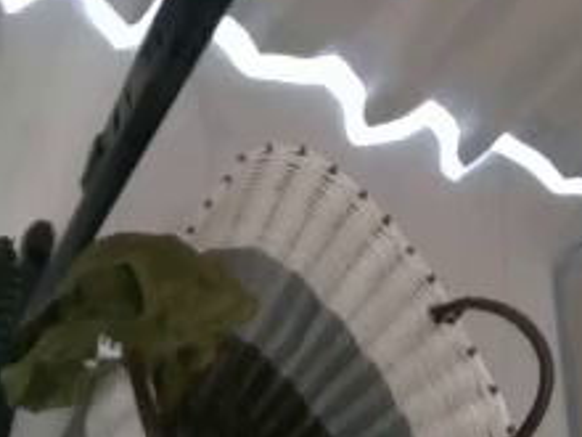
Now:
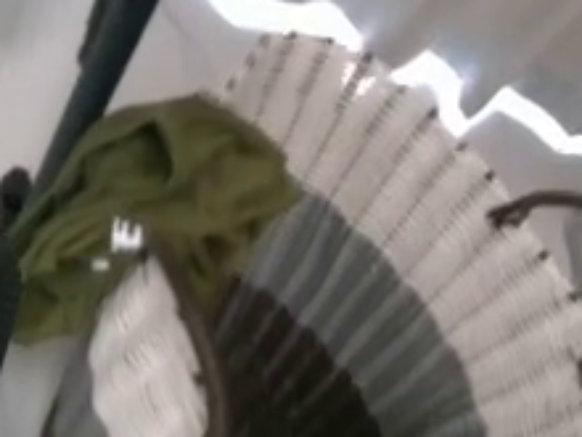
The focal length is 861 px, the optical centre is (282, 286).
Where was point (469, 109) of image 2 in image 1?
[467, 156]
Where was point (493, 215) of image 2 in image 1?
[433, 312]
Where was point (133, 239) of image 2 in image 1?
[114, 352]
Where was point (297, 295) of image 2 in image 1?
[279, 350]
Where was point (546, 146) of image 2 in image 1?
[543, 187]
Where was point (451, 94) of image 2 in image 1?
[450, 141]
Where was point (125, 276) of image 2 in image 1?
[111, 371]
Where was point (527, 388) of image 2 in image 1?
out of view
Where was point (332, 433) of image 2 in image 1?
out of view
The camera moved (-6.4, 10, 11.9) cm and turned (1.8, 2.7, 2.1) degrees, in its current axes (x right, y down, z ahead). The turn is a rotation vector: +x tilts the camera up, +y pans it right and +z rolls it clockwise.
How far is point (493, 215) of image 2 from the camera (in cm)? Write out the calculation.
Same point in image 1: (433, 312)
Lens distortion: small
With the camera's turn undone = (433, 312) rotated by (-1.8, -2.7, -2.1) degrees = (393, 334)
Parallax in y = 334 − 215 = 119 px
Pixels from centre = 334 − 286 = 48 px
Depth = (focal length × move down − pixels from centre × move ahead) ÷ parallax = (861 × 10 − 48 × 11.9) ÷ 119 = (8610 − 571.2) ÷ 119 = 8038.8 ÷ 119 = 67.6 cm
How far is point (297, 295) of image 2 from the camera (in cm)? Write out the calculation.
Same point in image 1: (279, 350)
Lens distortion: small
With the camera's turn undone = (279, 350) rotated by (-1.8, -2.7, -2.1) degrees = (241, 378)
Parallax in y = 378 − 295 = 83 px
Pixels from centre = 378 − 286 = 92 px
Depth = (focal length × move down − pixels from centre × move ahead) ÷ parallax = (861 × 10 − 92 × 11.9) ÷ 83 = (8610 − 1094.8) ÷ 83 = 7515.2 ÷ 83 = 90.5 cm
